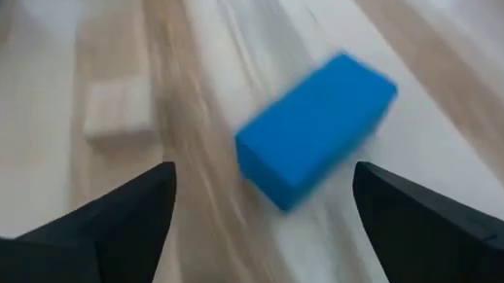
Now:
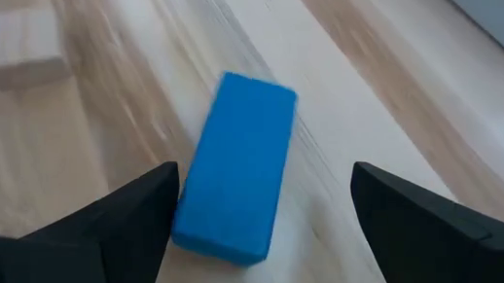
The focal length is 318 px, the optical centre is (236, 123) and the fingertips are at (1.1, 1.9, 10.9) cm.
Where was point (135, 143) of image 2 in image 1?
[212, 222]
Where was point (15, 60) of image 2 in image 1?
[111, 127]
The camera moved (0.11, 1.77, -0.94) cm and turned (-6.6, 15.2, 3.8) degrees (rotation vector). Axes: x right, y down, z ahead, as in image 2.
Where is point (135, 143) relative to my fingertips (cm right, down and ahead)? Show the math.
Same point in image 1: (212, 222)
Lens distortion: small
Corrected for the turn = (212, 222) rotated by (6.6, -15.2, -3.8) degrees = (131, 191)
Disparity in y = 191 - 143 = 48 px
Pixels from centre = 191 - 123 = 68 px
Depth = (focal length * move down - pixels from centre * move ahead) / disparity = (318 * 1.77 - 68 * (-0.94)) / 48 = (562.86 - (-63.92)) / 48 = 626.78 / 48 = 13.1 cm
Right of the camera = (x - centre x) * depth / focal length = (135 - 236) * 13.1 / 318 = -4.2 cm
Down from the camera = (y - centre y) * depth / focal length = (143 - 123) * 13.1 / 318 = 0.8 cm
Offset = (right, down, depth) - fingertips = (-4.2, 0.8, 13.1) - (1.1, 1.9, 10.9) = (-5.3, -1.1, 2.2) cm
Would closing now pinch that exact spot? no
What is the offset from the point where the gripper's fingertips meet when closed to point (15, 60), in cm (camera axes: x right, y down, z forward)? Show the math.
Same point in image 1: (111, 127)
Lens distortion: small
Corrected for the turn = (111, 127) rotated by (6.6, -15.2, -3.8) degrees = (-2, 101)
Disparity in y = 101 - 60 = 41 px
Pixels from centre = 101 - 123 = -22 px
Depth = (focal length * move down - pixels from centre * move ahead) / disparity = (318 * 1.77 - (-22) * (-0.94)) / 41 = (562.86 - 20.68) / 41 = 542.18 / 41 = 13.2 cm
Right of the camera = (x - centre x) * depth / focal length = (15 - 236) * 13.2 / 318 = -9.2 cm
Down from the camera = (y - centre y) * depth / focal length = (60 - 123) * 13.2 / 318 = -2.6 cm
Offset = (right, down, depth) - fingertips = (-9.2, -2.6, 13.2) - (1.1, 1.9, 10.9) = (-10.3, -4.5, 2.3) cm
Would closing now pinch that exact spot? no
